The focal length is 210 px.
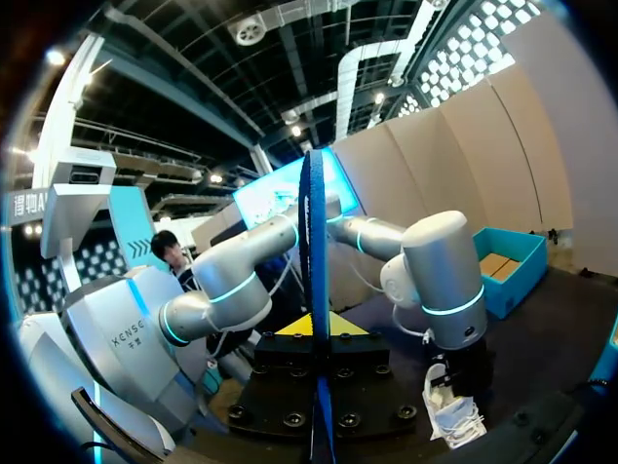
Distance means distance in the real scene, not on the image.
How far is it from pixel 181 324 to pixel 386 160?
2164 millimetres

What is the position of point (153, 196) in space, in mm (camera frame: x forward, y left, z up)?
(4272, 4165, 971)

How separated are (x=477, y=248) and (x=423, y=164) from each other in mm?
1531

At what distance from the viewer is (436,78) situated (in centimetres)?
297.9

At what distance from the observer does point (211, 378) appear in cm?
180.9

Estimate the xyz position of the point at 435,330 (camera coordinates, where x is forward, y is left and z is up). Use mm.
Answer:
(222, -174, -138)

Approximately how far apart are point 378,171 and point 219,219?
2.032 meters

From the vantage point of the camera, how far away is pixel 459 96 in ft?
4.557

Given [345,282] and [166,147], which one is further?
[166,147]

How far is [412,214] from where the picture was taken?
2007 mm

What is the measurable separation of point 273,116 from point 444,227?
5459mm

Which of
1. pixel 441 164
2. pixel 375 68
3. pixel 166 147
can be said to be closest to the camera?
pixel 441 164

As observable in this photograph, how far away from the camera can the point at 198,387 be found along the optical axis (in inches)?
15.88

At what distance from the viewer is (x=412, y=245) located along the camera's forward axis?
0.221 m

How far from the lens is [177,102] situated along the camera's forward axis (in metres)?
2.329

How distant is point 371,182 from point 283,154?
4.671m

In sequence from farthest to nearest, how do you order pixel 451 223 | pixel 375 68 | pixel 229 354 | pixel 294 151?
pixel 294 151
pixel 375 68
pixel 229 354
pixel 451 223

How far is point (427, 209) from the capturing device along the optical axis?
1972 mm

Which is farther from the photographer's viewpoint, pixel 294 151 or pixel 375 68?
pixel 294 151

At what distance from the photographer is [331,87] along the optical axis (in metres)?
3.991

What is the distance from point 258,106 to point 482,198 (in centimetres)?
472.6

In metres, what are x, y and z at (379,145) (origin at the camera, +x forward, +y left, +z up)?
(1.947, -0.733, 0.920)

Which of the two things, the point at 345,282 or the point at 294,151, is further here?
the point at 294,151
